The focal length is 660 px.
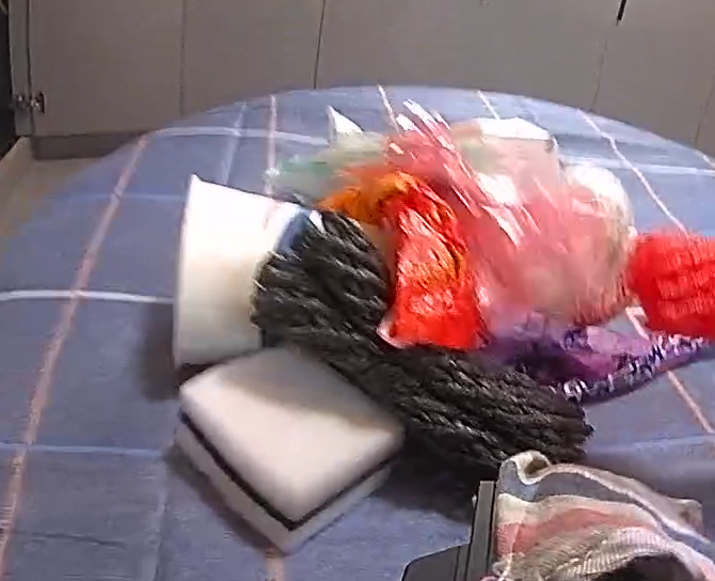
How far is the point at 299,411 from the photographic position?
0.206 metres

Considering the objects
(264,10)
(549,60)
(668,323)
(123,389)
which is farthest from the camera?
(549,60)

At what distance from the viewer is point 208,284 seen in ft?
0.761

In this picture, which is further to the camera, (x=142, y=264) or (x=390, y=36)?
(x=390, y=36)

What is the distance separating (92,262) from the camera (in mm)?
308

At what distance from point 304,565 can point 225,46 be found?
173.4 cm

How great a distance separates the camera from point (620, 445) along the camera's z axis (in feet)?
0.795

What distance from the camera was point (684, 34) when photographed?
1.784 metres

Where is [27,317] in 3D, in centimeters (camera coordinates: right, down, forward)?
(-15.0, 0.9, 26.9)

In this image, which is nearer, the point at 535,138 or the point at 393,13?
the point at 535,138

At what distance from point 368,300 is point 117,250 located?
17.3 cm

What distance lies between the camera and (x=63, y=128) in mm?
1763

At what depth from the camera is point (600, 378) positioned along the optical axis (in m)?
0.262

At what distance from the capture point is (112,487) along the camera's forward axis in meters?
0.201

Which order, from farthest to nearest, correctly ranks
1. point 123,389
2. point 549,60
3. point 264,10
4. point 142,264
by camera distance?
point 549,60 → point 264,10 → point 142,264 → point 123,389

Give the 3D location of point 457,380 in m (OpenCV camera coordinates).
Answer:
(0.031, 0.028, 0.205)

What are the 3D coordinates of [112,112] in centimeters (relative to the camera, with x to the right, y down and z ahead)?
(-72.3, -50.6, 176.4)

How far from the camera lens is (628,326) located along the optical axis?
308 mm

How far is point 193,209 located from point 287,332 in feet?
0.224

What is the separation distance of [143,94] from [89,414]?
1715 millimetres

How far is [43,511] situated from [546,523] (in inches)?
6.67

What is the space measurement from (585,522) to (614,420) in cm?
18.4

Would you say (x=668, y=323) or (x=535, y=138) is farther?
(x=535, y=138)
